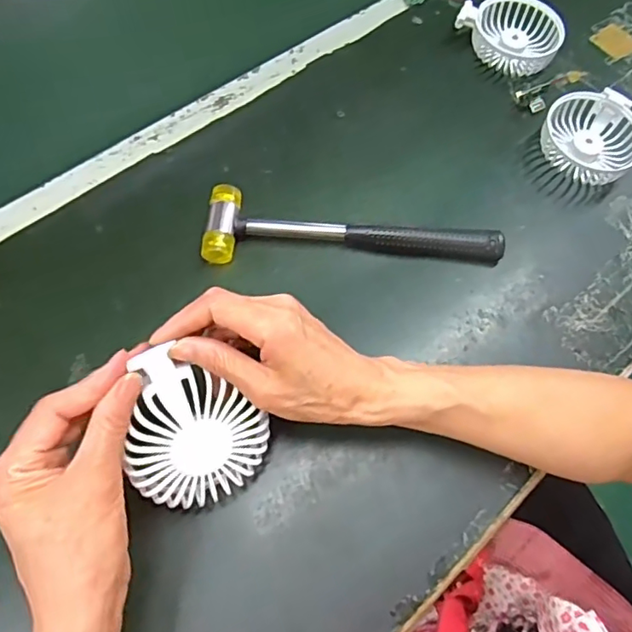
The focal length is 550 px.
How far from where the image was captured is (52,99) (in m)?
0.87

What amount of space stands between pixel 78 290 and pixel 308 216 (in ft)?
0.61

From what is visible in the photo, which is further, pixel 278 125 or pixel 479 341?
pixel 278 125

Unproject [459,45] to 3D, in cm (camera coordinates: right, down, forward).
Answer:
(14.9, -28.1, 53.9)

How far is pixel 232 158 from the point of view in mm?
481

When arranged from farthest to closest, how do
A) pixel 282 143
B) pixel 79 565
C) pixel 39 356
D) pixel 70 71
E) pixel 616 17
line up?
pixel 70 71 > pixel 616 17 > pixel 282 143 > pixel 39 356 > pixel 79 565

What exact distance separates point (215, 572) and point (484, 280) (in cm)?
28.2

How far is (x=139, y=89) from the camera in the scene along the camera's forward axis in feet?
2.94

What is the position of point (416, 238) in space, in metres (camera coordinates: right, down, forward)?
(0.082, -0.063, 0.438)

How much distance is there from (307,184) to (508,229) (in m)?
0.18

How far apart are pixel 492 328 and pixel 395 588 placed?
194 mm

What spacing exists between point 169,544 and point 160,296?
0.572 ft

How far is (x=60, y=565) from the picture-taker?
28.6 centimetres

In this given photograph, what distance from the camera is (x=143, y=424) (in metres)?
0.33

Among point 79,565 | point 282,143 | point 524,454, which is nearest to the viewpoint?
point 79,565

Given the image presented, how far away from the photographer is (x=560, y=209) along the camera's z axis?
1.544 ft

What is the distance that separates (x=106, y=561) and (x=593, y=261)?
40.8cm

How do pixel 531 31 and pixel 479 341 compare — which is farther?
pixel 531 31

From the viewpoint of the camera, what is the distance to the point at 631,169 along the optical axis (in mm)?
463

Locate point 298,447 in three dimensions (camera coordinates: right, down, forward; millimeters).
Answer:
(-11, 90, 392)

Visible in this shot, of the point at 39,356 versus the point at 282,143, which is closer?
the point at 39,356

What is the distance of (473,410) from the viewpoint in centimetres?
34.8

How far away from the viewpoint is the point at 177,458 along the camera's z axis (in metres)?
0.34
